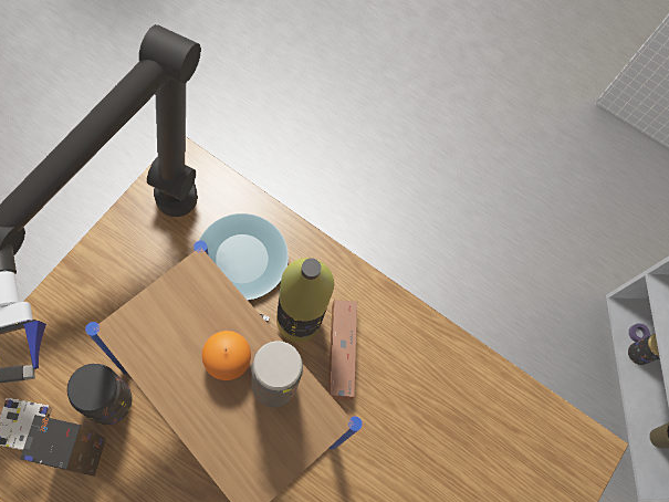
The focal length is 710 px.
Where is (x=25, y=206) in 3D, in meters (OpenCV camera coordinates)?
(-0.487, -0.071, 1.091)

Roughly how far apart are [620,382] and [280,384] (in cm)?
148.8

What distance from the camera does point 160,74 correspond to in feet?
3.485

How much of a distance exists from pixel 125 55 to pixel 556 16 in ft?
4.875

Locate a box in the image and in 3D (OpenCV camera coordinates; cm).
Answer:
(63, 446), at (-41.2, 29.7, 105.2)

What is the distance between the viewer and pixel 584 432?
4.457 ft

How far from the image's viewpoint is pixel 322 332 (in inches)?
53.94

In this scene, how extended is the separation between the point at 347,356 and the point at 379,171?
3.315 ft

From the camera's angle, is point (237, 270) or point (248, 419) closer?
point (248, 419)

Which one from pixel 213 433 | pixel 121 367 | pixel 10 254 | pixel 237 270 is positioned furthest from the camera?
pixel 237 270

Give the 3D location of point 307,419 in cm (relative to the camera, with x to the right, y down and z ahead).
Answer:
(-3.8, 24.1, 100.9)

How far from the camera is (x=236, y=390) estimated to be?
1012 mm

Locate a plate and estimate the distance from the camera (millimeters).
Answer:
[248, 252], 1406 millimeters

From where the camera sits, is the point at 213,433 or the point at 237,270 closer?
the point at 213,433

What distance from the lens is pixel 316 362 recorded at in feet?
4.423

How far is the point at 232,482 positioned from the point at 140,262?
0.562 meters

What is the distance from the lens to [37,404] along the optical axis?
4.056 ft

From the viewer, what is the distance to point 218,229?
1.406 metres

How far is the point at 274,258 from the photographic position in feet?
4.601
